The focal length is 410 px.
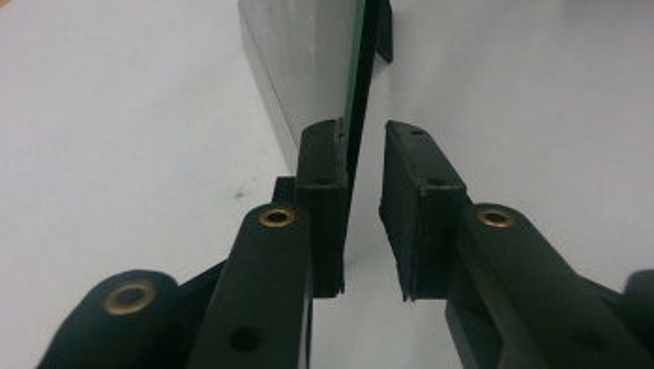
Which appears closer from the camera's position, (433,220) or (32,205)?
(433,220)

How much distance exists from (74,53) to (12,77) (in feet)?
0.143

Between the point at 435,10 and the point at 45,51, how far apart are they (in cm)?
26.9

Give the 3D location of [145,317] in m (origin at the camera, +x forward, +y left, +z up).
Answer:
(0.058, 0.025, -0.019)

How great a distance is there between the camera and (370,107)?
207 millimetres

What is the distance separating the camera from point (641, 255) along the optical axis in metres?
0.145

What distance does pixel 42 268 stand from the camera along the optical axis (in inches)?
7.45

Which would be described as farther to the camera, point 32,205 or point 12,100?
point 12,100

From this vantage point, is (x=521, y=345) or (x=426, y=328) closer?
(x=521, y=345)

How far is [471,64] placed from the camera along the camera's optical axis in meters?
0.210

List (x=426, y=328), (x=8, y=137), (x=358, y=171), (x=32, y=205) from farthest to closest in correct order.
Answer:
(x=8, y=137) > (x=32, y=205) > (x=358, y=171) > (x=426, y=328)

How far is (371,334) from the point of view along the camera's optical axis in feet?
0.485

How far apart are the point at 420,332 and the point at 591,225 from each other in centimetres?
7.8

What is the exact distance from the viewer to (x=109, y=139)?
0.228 metres

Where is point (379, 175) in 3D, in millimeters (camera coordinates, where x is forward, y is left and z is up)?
(184, -24, 4)

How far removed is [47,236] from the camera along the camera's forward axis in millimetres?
198

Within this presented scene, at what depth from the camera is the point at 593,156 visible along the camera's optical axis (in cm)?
17.0

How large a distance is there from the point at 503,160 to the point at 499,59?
0.213 ft

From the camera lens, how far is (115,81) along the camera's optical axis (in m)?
0.255

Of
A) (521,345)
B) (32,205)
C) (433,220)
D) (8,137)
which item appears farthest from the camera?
(8,137)

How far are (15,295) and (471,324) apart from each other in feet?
0.651

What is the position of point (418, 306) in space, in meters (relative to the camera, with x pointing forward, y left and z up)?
(0.150, -0.034, -0.045)

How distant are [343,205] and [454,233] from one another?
0.023m
